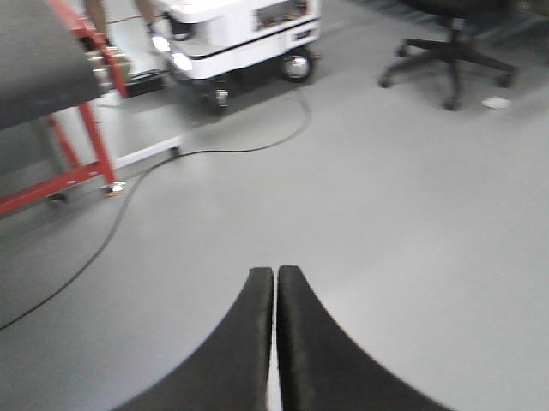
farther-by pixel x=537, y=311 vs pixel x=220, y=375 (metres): 1.14
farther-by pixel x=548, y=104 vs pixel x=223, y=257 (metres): 0.70
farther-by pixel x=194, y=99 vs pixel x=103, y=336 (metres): 0.98
